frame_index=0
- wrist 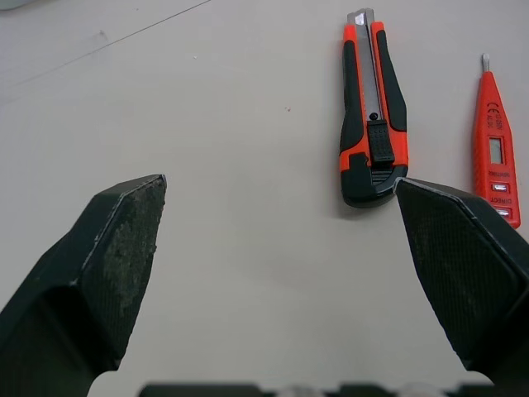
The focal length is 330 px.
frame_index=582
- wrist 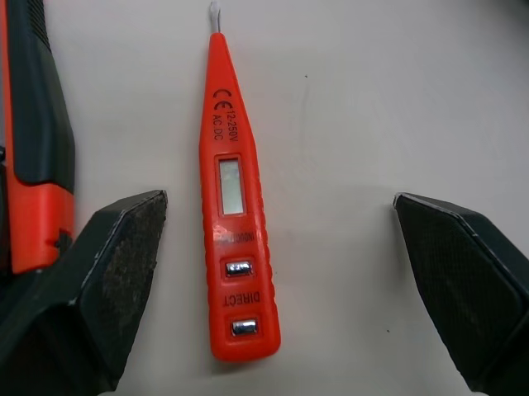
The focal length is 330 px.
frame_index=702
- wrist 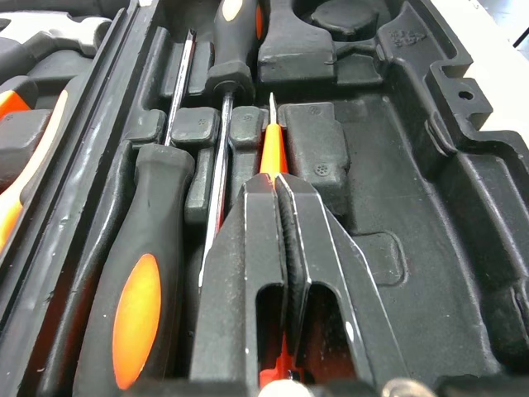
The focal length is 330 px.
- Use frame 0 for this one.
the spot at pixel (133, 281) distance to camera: 7.3cm
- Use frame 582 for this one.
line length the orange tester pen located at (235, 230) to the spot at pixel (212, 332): 2.6cm
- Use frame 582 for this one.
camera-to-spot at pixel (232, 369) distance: 8.8cm
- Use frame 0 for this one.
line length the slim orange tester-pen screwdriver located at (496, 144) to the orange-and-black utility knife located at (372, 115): 7.1cm
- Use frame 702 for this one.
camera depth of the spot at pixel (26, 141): 14.1cm
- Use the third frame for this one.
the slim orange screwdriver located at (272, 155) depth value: 11.9cm
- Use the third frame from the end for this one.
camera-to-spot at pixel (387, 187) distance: 17.3cm
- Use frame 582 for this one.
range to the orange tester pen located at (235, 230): 8.8cm
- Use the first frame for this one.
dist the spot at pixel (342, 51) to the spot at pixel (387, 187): 13.0cm
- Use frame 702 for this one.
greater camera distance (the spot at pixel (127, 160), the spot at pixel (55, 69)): the spot at pixel (55, 69)
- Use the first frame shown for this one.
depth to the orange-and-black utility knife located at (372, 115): 19.9cm
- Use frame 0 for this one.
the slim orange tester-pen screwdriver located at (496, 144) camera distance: 18.2cm
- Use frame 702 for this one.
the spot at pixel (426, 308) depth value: 9.9cm
